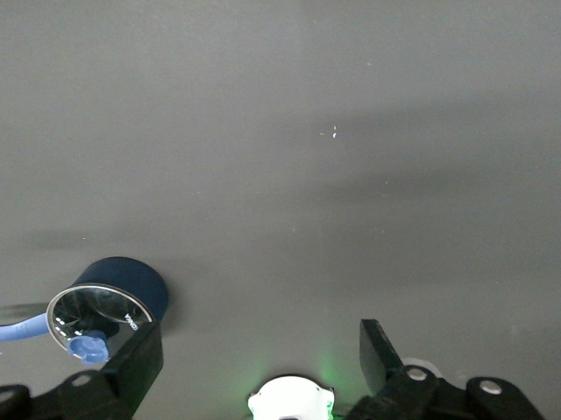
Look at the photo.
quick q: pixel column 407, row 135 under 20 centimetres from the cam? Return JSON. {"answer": false}
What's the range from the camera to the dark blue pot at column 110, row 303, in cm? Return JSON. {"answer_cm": 54.0}
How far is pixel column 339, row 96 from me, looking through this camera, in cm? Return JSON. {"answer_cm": 46.9}
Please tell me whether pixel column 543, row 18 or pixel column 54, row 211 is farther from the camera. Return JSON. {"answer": "pixel column 54, row 211"}
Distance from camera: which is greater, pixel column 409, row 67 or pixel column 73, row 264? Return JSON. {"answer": "pixel column 73, row 264"}
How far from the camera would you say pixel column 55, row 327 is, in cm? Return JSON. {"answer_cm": 55.5}
